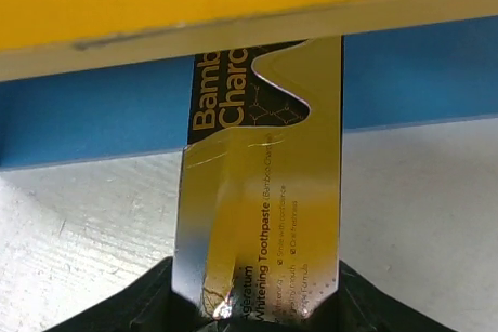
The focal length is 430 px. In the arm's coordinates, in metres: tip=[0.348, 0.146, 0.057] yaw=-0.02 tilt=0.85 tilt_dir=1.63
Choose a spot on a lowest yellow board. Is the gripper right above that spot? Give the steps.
Lowest yellow board: at (235, 4)
Where the gripper would land: (246, 261)
Error right in the picture ≈ 0.007 m, ignoring height (the point only appears left of the landing spot because of the viewpoint)
Error up in the picture ≈ 0.050 m
Picture right, in the arm's axes = (cos(yaw), sin(yaw)) = (cos(-0.02), sin(-0.02)) = (1.000, -0.020)
Picture up, in the arm's axes = (-sin(yaw), cos(yaw)) = (0.020, 1.000)
Move = error right × picture right + error up × picture up = 0.007 × (1.000, -0.020) + 0.050 × (0.020, 1.000) = (0.008, 0.050) m
New position = tip + move = (0.348, 0.146) + (0.008, 0.050) = (0.356, 0.196) m
Length of the move = √(0.008² + 0.050²) = 0.051 m
Lined up (within 0.02 m)? 0.051 ≥ 0.02, so no
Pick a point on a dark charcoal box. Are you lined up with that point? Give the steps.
Dark charcoal box: at (257, 199)
Where the gripper would land: (246, 261)
Error right in the picture ≈ 0.007 m
Error up in the picture ≈ 0.022 m
Picture right, in the arm's axes = (cos(yaw), sin(yaw)) = (cos(-0.02), sin(-0.02)) = (1.000, -0.020)
Picture up, in the arm's axes = (-sin(yaw), cos(yaw)) = (0.020, 1.000)
Move = error right × picture right + error up × picture up = 0.007 × (1.000, -0.020) + 0.022 × (0.020, 1.000) = (0.007, 0.022) m
New position = tip + move = (0.348, 0.146) + (0.007, 0.022) = (0.355, 0.168) m
Length of the move = √(0.007² + 0.022²) = 0.023 m
Lined up (within 0.02 m)? 0.023 ≥ 0.02, so no
